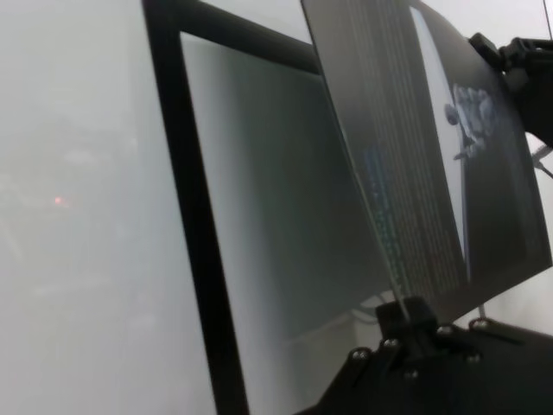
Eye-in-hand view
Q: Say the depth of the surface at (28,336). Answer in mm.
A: approximately 231mm
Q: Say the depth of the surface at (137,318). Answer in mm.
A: approximately 241mm
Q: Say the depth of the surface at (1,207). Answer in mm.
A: approximately 236mm
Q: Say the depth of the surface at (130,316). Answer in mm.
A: approximately 239mm
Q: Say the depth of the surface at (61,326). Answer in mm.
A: approximately 241mm
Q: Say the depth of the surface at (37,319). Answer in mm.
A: approximately 235mm
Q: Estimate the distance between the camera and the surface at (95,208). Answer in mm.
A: approximately 264mm
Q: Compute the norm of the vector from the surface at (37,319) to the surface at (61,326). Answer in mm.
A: approximately 11mm
